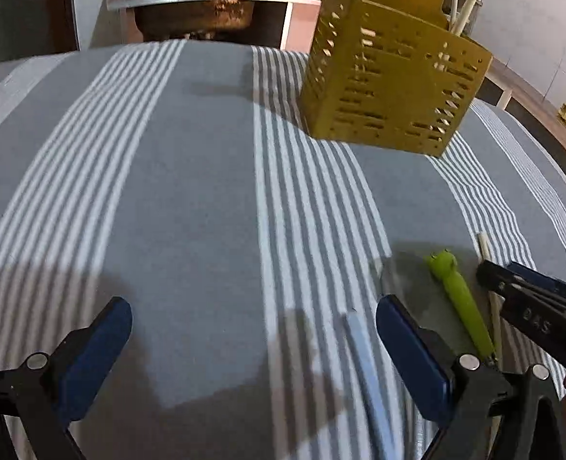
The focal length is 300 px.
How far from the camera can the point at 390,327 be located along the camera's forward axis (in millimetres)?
104

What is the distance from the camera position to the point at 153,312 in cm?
13.7

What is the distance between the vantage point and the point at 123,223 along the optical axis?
162 millimetres

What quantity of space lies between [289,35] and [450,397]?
1196mm

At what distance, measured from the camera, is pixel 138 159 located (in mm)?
195

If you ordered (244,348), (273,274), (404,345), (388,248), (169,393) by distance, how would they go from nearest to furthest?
(404,345), (169,393), (244,348), (273,274), (388,248)

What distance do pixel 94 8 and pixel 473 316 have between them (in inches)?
62.77

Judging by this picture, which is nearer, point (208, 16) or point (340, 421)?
point (340, 421)

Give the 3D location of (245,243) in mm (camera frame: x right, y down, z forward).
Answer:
(-22, 8, 173)

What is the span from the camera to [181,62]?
295mm

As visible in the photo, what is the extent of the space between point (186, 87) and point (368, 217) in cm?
21.2

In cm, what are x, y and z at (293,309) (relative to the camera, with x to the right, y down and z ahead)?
(0.6, 4.2, 15.5)

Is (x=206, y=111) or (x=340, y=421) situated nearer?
(x=340, y=421)

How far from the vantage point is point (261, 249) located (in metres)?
0.173

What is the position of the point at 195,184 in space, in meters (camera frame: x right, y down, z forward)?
(-0.058, -0.030, 0.192)

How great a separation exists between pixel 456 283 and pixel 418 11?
25.7 centimetres

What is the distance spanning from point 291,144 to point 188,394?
196mm

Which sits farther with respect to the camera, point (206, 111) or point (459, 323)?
point (206, 111)

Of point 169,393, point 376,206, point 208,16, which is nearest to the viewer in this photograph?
point 169,393

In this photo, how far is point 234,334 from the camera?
0.141 metres

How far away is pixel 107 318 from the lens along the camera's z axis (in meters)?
0.085

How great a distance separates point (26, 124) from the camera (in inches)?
7.69

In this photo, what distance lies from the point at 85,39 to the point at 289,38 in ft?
3.164
